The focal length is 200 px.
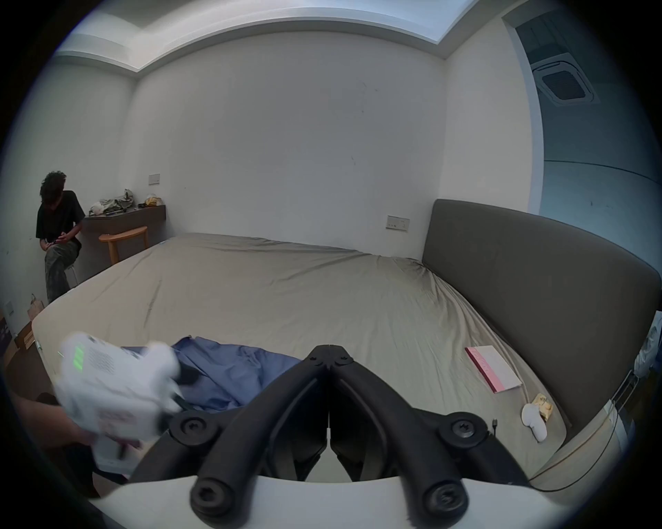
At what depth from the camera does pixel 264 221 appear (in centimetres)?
138.5

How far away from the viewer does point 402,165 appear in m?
1.234

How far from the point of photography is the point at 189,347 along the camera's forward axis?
15.48 inches

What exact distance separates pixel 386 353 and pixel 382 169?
1.198 meters

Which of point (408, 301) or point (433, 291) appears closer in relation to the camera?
point (408, 301)

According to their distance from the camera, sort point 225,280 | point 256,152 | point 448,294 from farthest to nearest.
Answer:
1. point 256,152
2. point 448,294
3. point 225,280

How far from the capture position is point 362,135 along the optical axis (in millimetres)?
1164

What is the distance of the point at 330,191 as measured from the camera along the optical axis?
1309 millimetres

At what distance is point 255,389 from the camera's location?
13.76 inches

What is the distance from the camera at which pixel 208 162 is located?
1.205 meters

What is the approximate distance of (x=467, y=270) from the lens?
0.873 m

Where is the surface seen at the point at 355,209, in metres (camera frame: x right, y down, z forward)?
(0.172, -0.392, 1.353)

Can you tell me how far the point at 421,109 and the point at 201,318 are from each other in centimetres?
182.0

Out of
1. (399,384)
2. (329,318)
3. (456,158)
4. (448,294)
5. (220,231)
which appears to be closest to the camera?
(399,384)

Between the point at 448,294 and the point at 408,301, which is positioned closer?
the point at 408,301

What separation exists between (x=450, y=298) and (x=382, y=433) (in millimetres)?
1019

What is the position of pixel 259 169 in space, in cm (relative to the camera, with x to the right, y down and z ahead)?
(-51.8, -68.9, 124.8)

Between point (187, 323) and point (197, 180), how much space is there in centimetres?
131.9

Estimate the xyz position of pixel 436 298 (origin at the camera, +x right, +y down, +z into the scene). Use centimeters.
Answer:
(52.0, 16.6, 87.2)

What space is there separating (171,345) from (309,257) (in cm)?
89.8

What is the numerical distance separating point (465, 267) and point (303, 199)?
1.122 metres

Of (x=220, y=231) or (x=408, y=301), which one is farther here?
(x=220, y=231)

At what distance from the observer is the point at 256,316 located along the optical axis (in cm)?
59.4
